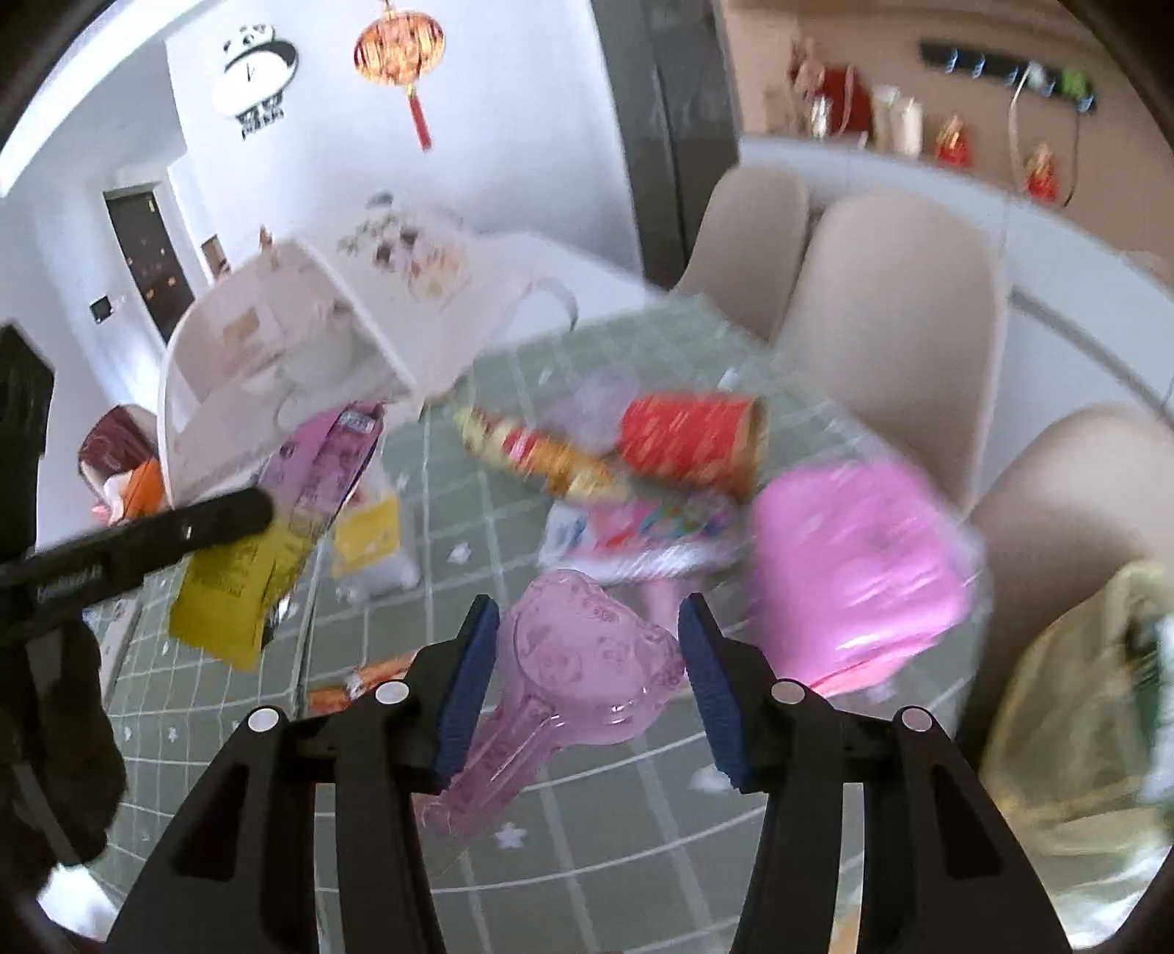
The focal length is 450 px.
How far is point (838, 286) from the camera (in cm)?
65.8
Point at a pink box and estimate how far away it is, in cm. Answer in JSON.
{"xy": [862, 584], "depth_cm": 13.0}
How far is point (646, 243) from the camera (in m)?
1.84
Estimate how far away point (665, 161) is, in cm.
136.3
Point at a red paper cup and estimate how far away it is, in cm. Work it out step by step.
Location: (674, 439)
Edge pixels: (684, 484), (701, 394)
Size in the image = sqrt((701 - 684)**2 + (484 - 394)**2) = 92 px
True size ~ 5.7 cm
Depth = focal length * true size / size in the image = 450 * 5.7 / 92 = 27.9 cm
